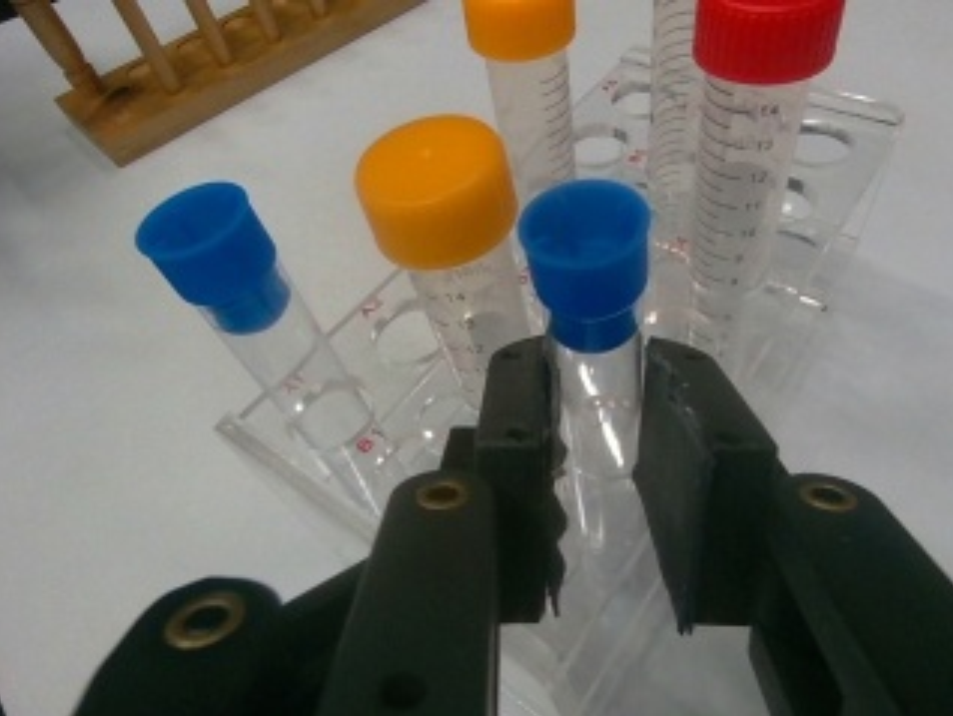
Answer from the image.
Question: How wide is the blue cap located at (x=582, y=220) where the fingers would close on it, in millimetres? No need to be exact.
Answer: 12 mm

Question: How much length does the blue cap located at (x=582, y=220) have, in millimetres? No need to be exact.
Answer: 20 mm

Question: how far away is the blue cap located at (x=582, y=220) from the blue-capped test tube located at (x=205, y=241)
[a] 54 mm
[b] 25 mm
[c] 17 mm
[d] 36 mm
Answer: a

